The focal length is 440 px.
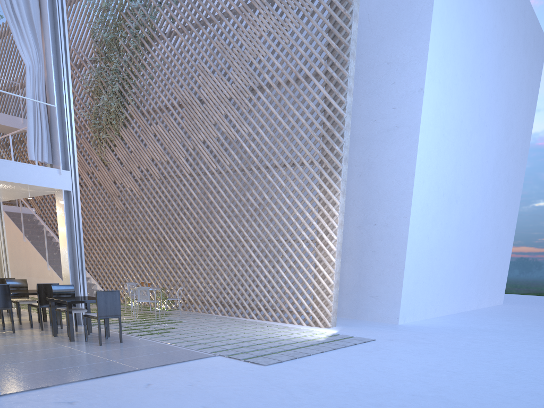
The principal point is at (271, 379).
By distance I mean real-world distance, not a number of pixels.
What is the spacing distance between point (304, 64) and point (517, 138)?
5089 mm

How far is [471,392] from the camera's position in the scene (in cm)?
247

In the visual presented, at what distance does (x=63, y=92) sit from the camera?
3.77 metres

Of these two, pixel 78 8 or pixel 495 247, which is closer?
pixel 78 8

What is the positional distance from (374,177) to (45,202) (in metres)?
5.27

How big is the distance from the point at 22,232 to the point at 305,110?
4.76 metres

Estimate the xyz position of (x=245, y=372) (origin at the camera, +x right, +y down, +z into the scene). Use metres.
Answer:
(-0.17, -0.04, 2.74)

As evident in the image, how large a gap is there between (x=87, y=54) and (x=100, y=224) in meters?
2.22

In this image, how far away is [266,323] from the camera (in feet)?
16.1

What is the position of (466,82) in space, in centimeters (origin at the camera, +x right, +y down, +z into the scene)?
(240, -367, 539)

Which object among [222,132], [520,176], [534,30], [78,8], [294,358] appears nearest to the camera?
[294,358]

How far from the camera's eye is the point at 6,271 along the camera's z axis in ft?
17.5

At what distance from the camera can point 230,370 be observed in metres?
2.78

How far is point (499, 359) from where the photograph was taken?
3.42 m

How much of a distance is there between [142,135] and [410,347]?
446cm

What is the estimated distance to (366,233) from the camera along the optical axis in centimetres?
530

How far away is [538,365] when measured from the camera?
326 centimetres

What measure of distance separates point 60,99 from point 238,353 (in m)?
2.82

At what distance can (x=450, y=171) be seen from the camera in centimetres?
555

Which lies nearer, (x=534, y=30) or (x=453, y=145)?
(x=453, y=145)

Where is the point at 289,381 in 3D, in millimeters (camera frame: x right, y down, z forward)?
(105, 8, 2576)

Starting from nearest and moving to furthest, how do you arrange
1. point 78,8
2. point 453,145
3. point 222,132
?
point 222,132 < point 453,145 < point 78,8

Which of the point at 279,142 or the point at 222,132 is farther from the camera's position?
the point at 222,132
